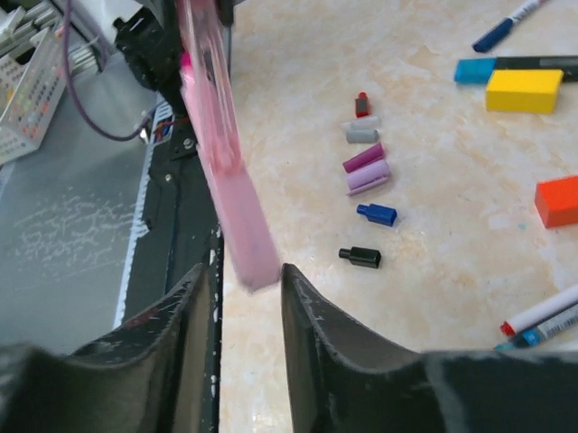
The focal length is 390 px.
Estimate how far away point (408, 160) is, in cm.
36.5
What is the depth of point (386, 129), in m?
0.40
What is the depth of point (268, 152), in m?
0.46
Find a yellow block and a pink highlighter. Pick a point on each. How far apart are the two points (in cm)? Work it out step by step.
Yellow block: pixel (520, 90), depth: about 32.1 cm
Pink highlighter: pixel (207, 95), depth: about 11.7 cm
Offset in the image plane: about 24.5 cm
Depth offset = 32.1 - 11.7 = 20.4 cm
Total distance = sqrt(offset in the image plane^2 + depth offset^2) = sqrt(24.5^2 + 20.4^2) = 31.9 cm
